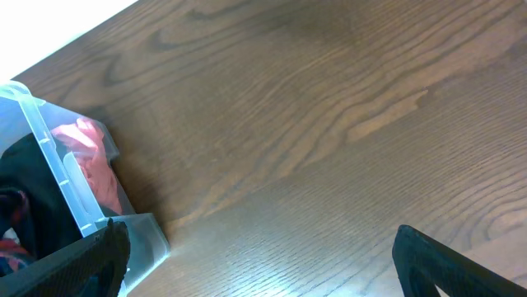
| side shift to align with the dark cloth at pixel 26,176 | left: 11.3 inches |
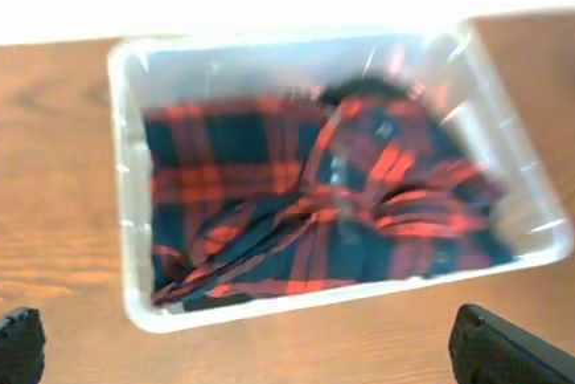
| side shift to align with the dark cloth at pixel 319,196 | right: 2.7 inches |
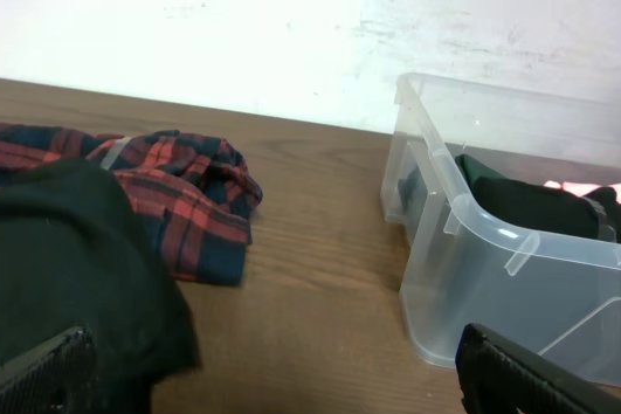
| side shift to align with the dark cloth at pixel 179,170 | left: 3.1 inches |
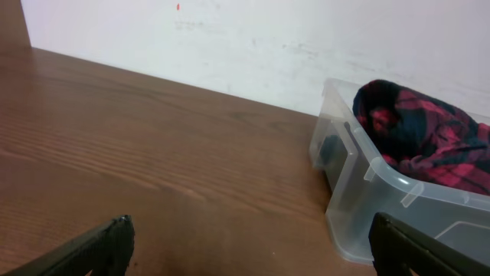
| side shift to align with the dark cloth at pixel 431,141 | right: 7.0 inches |
